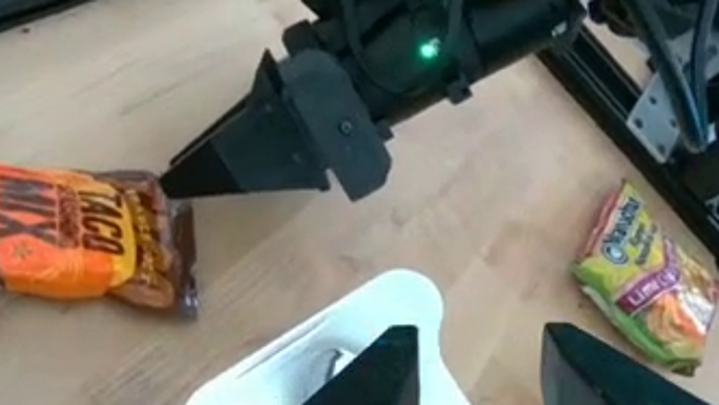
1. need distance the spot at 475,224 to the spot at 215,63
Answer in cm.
Approximately 19.2 cm.
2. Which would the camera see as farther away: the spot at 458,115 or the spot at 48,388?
The spot at 458,115 is the farther one.
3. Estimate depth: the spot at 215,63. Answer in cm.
Depth: 41.6 cm.
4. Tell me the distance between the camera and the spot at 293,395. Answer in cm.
Depth: 32.5 cm.
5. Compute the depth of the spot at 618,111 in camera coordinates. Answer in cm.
Estimated at 60.5 cm.
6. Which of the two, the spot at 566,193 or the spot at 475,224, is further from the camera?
The spot at 566,193 sits farther back.
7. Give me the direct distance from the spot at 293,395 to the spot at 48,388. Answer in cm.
Roughly 10.2 cm in a straight line.
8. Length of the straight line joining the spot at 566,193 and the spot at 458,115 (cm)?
Roughly 10.7 cm.
